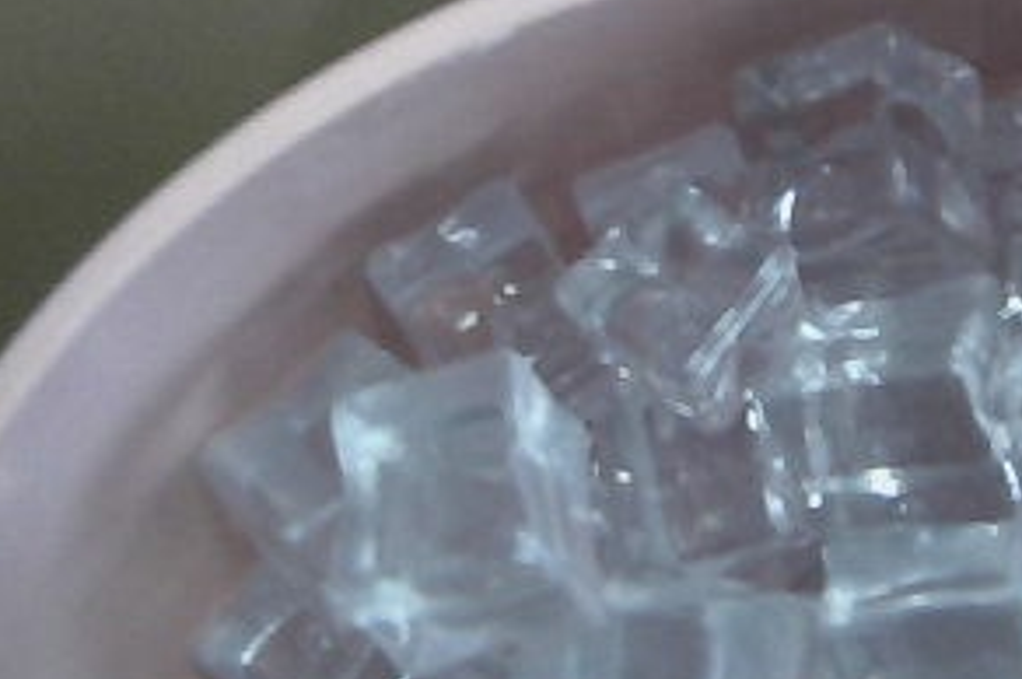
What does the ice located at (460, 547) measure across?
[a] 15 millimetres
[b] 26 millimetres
[b]
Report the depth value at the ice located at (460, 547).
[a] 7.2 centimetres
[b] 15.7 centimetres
[b]
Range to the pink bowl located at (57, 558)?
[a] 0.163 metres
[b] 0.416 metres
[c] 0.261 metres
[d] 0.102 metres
[a]
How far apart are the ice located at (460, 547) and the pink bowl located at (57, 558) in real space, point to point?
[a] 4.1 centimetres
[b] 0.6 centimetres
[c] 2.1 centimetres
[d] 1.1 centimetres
[a]
